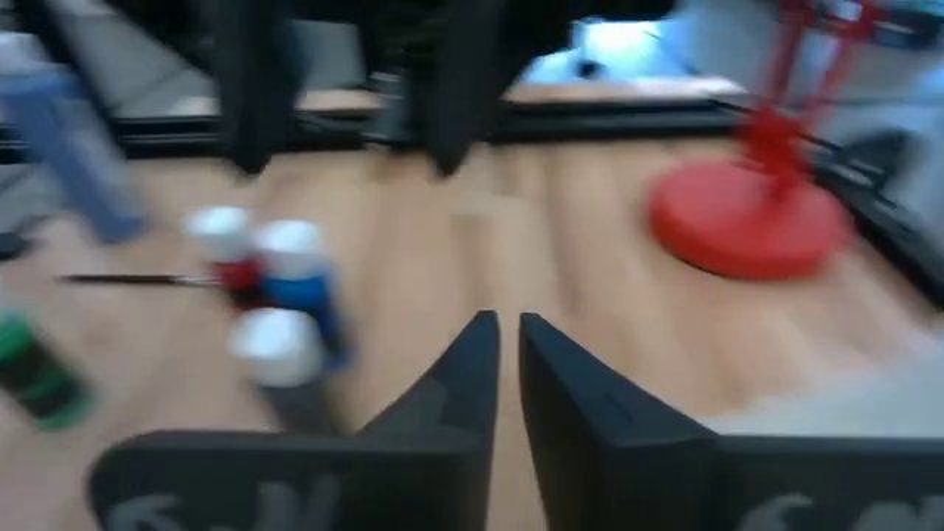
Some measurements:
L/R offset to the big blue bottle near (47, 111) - left 31.8 cm
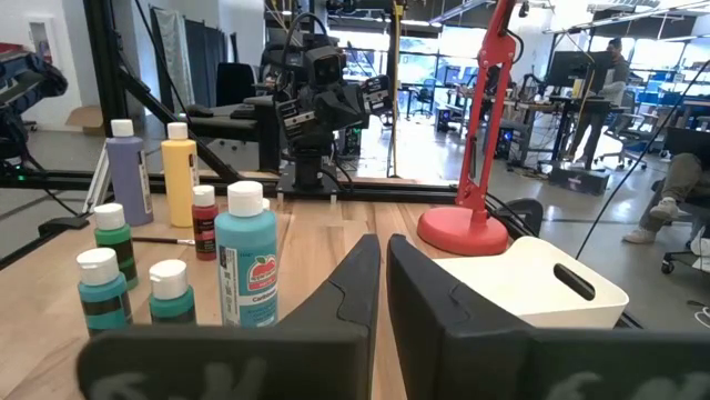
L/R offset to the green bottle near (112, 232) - left 27.2 cm
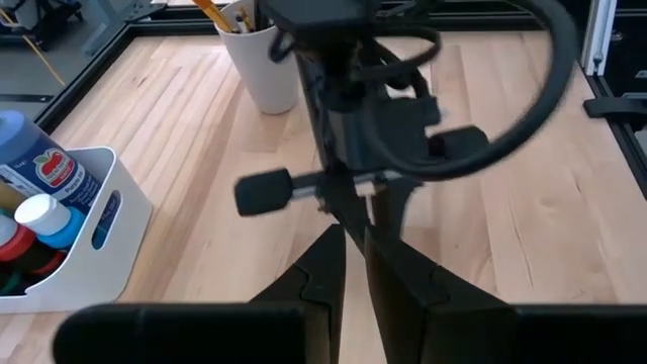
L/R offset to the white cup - left 7.9 cm
